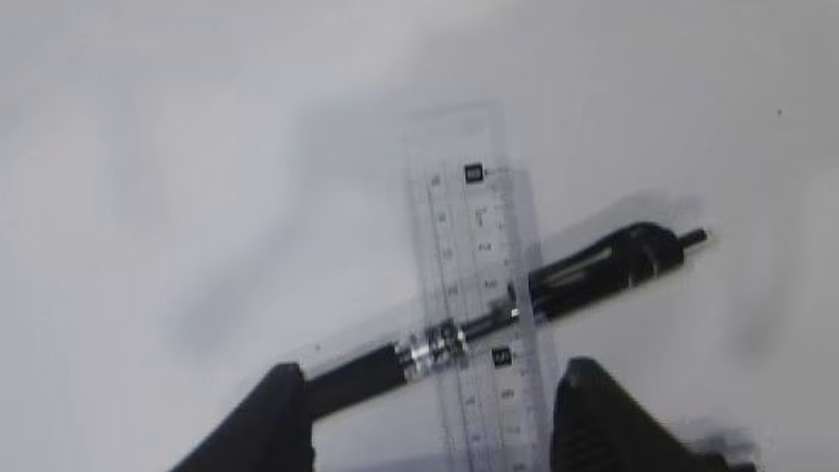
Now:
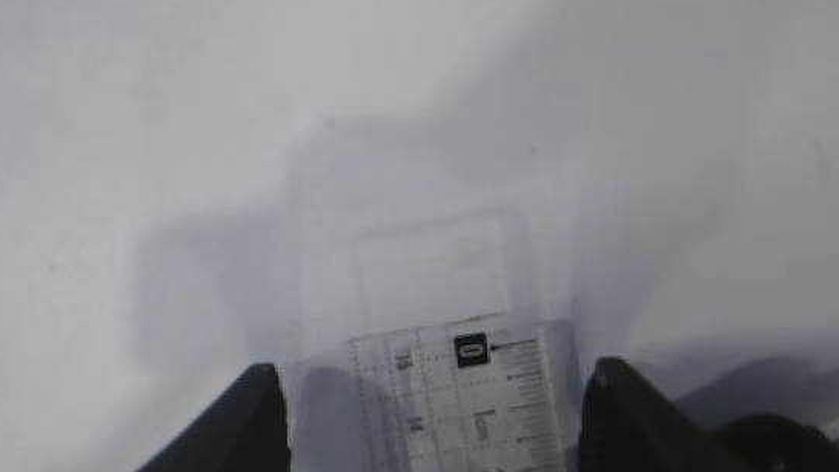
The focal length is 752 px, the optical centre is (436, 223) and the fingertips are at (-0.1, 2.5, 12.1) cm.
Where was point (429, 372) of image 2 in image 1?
[449, 186]
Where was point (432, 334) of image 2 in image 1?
[451, 163]
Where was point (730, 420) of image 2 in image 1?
[621, 226]
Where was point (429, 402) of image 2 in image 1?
[449, 203]
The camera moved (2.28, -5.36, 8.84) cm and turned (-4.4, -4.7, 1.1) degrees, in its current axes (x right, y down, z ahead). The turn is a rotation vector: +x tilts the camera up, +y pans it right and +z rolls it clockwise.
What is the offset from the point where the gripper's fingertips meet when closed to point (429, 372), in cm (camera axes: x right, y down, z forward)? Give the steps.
In image 1: (449, 186)
Lens distortion: small
Without the rotation = (449, 186) rotated by (4.4, 4.7, -1.1) degrees = (510, 127)
Parallax in y = 127 − 372 = -245 px
Pixels from centre = 127 − 223 = -96 px
Depth = (focal length × move down − pixels from centre × move ahead) ÷ parallax = (752 × (-5.36) − (-96) × 8.84) ÷ (-245) = (-4030.72 − (-848.64)) ÷ (-245) = -3182.08 ÷ (-245) = 13.0 cm
Right of the camera = (x − centre x) × depth ÷ focal length = (429 − 436) × 13.0 ÷ 752 = -0.1 cm
Down from the camera = (y − centre y) × depth ÷ focal length = (372 − 223) × 13.0 ÷ 752 = 2.6 cm
Offset = (right, down, depth) − fingertips = (-0.1, 2.6, 13.0) − (-0.1, 2.5, 12.1) = (0.0, 0.1, 0.9) cm
Between the fingers? maybe
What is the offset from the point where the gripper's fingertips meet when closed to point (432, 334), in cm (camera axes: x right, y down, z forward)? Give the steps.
In image 1: (451, 163)
Lens distortion: small
Without the rotation = (451, 163) rotated by (4.4, 4.7, -1.1) degrees = (512, 103)
Parallax in y = 103 − 334 = -231 px
Pixels from centre = 103 − 223 = -120 px
Depth = (focal length × move down − pixels from centre × move ahead) ÷ parallax = (752 × (-5.36) − (-120) × 8.84) ÷ (-231) = (-4030.72 − (-1060.8)) ÷ (-231) = -2969.92 ÷ (-231) = 12.9 cm
Right of the camera = (x − centre x) × depth ÷ focal length = (432 − 436) × 12.9 ÷ 752 = -0.1 cm
Down from the camera = (y − centre y) × depth ÷ focal length = (334 − 223) × 12.9 ÷ 752 = 1.9 cm
Offset = (right, down, depth) − fingertips = (-0.1, 1.9, 12.9) − (-0.1, 2.5, 12.1) = (0.0, -0.6, 0.8) cm
Between the fingers? maybe
